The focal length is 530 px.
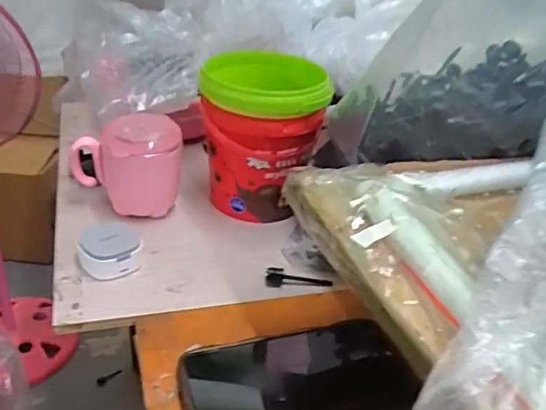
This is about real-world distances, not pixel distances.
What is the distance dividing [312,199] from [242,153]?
7.39 inches

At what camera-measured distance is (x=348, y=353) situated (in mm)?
573

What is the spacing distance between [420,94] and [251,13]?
11.76 inches

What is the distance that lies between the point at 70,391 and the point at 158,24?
0.861m

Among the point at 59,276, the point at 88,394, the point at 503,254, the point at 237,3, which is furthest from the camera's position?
the point at 88,394

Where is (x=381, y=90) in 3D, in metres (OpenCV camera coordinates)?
(0.105, -0.111, 0.518)

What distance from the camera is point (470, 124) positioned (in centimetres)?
46.5

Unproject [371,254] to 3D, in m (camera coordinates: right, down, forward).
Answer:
(0.056, 0.028, 0.301)

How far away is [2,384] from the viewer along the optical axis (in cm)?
68.1

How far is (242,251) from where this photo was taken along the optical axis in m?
0.537

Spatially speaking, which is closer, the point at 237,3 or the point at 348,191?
the point at 348,191

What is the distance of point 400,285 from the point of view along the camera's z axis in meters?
0.279

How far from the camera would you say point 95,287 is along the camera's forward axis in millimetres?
475

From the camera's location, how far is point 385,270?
0.290m

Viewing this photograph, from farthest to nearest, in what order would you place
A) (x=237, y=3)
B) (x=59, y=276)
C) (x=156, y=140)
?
(x=237, y=3) > (x=156, y=140) > (x=59, y=276)

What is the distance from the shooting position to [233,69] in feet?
1.853

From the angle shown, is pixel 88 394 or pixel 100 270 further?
pixel 88 394

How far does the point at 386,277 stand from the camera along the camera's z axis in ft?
0.939

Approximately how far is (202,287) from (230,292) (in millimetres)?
26

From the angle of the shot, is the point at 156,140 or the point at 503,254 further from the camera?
the point at 156,140

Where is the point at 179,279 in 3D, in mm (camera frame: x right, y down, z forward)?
(-86, 69, 488)

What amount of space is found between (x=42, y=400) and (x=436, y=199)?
1.130 m

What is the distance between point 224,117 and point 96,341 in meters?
0.997
